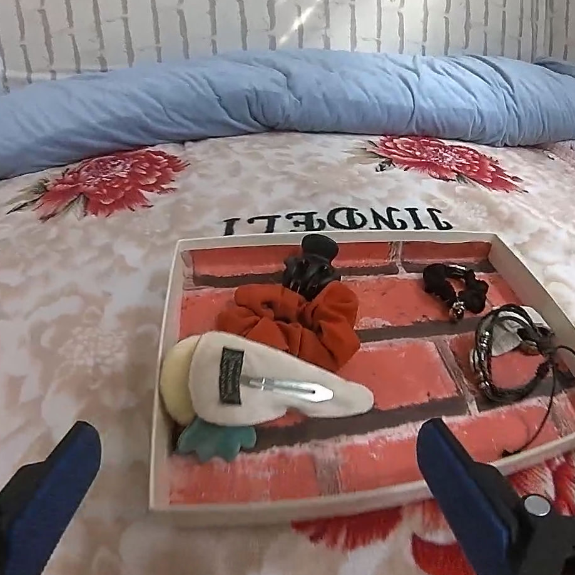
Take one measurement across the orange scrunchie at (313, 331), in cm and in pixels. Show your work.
Actual size ≈ 9.1 cm
Edges: (236, 289), (355, 334)
Size in pixels = √((355 − 236)² + (334 − 289)²) = 127 px
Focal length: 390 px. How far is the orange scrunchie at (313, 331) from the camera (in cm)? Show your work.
Distance = focal length × actual size ÷ size in pixels = 390 × 9.1 ÷ 127 = 27.9 cm
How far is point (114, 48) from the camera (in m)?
0.855
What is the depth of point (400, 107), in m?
0.650
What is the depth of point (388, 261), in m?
0.364
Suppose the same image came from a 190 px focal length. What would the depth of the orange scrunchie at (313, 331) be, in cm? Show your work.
Distance = focal length × actual size ÷ size in pixels = 190 × 9.1 ÷ 127 = 13.6 cm
